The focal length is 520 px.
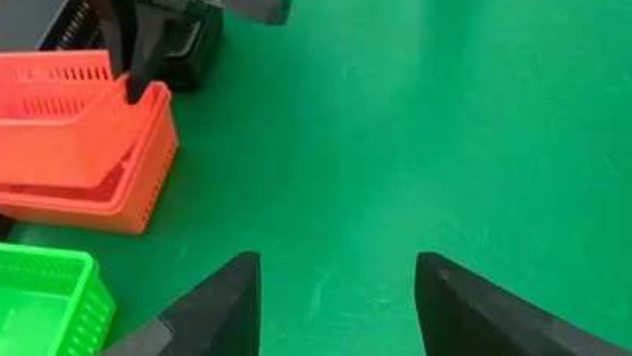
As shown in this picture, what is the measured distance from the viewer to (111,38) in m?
0.337

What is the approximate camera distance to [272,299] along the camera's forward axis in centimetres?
34.9

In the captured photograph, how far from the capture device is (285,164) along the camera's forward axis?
41.2 cm

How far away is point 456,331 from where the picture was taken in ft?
0.280

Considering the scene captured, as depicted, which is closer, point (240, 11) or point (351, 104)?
point (240, 11)

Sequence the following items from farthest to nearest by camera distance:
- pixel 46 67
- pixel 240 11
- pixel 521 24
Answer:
pixel 521 24
pixel 46 67
pixel 240 11

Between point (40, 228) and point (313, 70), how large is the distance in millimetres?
270

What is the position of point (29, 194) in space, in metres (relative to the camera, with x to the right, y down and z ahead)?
(-0.214, 0.012, 0.373)

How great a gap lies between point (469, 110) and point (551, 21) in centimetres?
11.9

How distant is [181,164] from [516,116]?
0.270m

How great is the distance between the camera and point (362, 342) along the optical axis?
0.323 metres

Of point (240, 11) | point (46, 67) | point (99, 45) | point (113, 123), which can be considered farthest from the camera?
point (99, 45)

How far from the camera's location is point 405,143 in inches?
15.86

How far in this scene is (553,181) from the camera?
0.364 metres

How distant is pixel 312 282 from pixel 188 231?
0.108 meters

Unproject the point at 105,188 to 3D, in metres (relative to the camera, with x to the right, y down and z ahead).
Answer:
(-0.152, 0.008, 0.365)

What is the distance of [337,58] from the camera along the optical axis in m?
0.469

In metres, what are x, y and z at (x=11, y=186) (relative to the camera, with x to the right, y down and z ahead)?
(-0.228, 0.007, 0.374)

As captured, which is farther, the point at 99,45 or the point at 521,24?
the point at 99,45

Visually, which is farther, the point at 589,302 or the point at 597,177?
the point at 597,177

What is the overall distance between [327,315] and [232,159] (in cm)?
15.7

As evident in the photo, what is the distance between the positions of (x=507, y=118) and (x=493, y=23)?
108mm

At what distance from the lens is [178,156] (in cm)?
43.6
